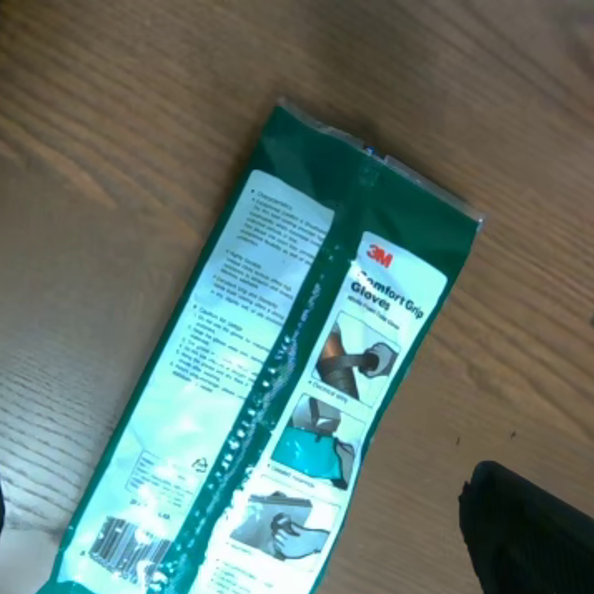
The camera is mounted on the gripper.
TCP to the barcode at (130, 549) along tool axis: 12.4 centimetres
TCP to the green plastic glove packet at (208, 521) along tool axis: 13.1 centimetres
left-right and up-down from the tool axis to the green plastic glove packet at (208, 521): 1.0 centimetres left, 15.5 centimetres down
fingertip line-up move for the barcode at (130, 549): 5.1 centimetres left, 16.8 centimetres down
